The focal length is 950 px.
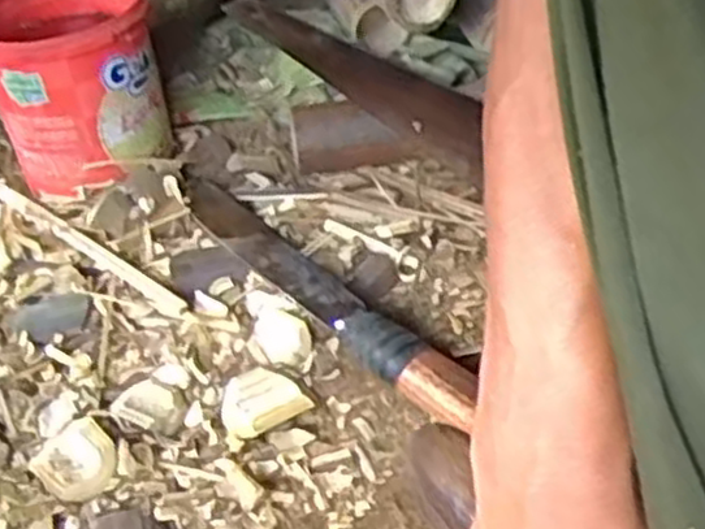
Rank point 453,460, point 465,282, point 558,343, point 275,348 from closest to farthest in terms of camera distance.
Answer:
point 558,343, point 453,460, point 275,348, point 465,282

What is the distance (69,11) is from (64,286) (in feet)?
0.831

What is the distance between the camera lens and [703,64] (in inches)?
8.52

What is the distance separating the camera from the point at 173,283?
0.694 metres

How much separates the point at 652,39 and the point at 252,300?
497 mm

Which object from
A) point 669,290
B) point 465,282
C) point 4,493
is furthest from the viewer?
point 465,282

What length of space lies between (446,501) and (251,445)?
0.738ft

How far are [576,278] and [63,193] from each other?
56.6cm

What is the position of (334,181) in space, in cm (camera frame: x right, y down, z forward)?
(-1.5, -7.0, 80.0)

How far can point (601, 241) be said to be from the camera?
255 millimetres

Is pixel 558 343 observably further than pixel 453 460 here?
No

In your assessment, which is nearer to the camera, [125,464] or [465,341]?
[125,464]

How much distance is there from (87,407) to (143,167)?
0.226m

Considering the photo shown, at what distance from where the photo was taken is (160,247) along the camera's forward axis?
71.9 cm

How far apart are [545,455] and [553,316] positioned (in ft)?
0.148

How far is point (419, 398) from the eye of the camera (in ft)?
1.974

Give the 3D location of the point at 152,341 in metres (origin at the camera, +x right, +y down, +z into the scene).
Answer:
(-0.141, 0.054, 0.667)

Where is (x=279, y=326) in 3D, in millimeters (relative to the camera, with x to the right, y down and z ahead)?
(-52, 44, 672)

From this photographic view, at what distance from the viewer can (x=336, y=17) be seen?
0.951 metres

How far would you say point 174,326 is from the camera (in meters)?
0.674

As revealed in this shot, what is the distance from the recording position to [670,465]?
0.863 ft

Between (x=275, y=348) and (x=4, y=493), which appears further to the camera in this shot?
(x=275, y=348)

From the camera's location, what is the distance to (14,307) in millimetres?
694
